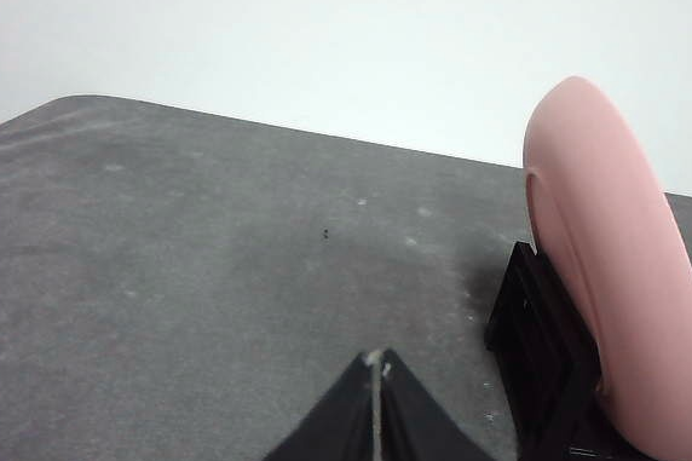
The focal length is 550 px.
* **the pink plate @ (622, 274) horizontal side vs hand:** right
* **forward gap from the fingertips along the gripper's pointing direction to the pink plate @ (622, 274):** 8.6 cm
